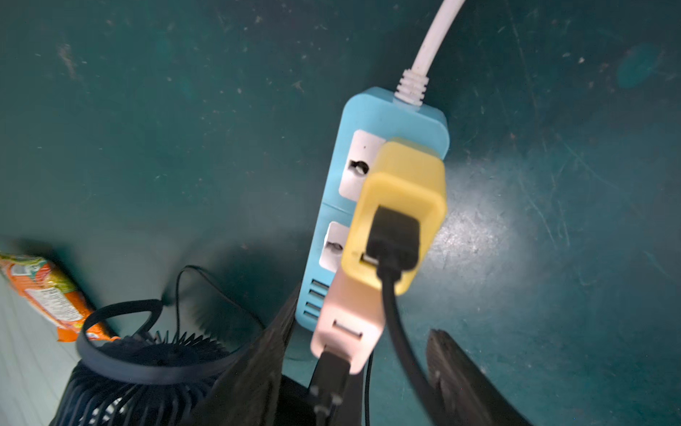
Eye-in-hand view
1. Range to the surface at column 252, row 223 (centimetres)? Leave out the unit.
20.4
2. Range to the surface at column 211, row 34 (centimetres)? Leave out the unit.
15.0
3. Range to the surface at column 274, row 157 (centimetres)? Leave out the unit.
17.1
